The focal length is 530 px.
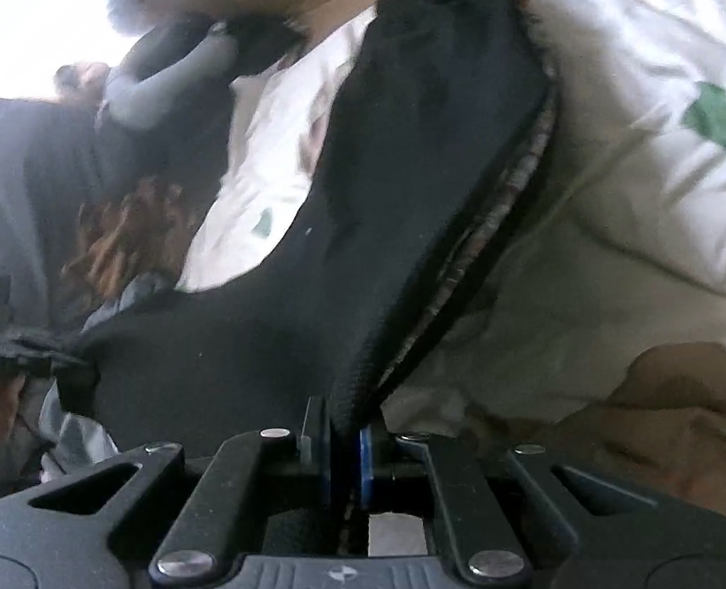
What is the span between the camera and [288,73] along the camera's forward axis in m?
0.757

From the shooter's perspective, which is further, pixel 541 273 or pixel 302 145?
pixel 302 145

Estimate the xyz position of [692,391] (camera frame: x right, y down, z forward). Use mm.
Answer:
(168, 49, 228)

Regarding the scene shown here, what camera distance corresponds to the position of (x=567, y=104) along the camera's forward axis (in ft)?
1.147

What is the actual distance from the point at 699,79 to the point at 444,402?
0.899 feet

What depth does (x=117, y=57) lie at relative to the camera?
94.1 centimetres

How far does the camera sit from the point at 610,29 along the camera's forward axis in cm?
32.6

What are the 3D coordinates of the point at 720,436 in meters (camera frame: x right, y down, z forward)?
(0.176, 0.070, 0.210)

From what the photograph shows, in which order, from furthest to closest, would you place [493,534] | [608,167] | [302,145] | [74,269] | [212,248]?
[74,269], [212,248], [302,145], [608,167], [493,534]

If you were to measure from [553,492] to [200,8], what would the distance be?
1.076m

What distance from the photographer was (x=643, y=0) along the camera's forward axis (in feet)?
0.995

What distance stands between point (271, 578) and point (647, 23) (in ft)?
1.271

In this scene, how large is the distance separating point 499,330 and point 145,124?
2.553 ft

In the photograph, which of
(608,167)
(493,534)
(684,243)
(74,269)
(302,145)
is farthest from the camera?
(74,269)

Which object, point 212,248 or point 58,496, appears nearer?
point 58,496

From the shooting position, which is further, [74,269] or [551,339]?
[74,269]

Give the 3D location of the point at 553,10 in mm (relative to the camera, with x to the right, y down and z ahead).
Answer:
(161, -237, 375)

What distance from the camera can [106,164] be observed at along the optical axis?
0.902 metres

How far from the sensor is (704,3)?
0.260m

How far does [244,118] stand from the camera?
792mm

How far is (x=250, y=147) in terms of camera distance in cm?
77.2

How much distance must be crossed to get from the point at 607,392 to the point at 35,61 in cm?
115.5

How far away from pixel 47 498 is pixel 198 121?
0.868 metres
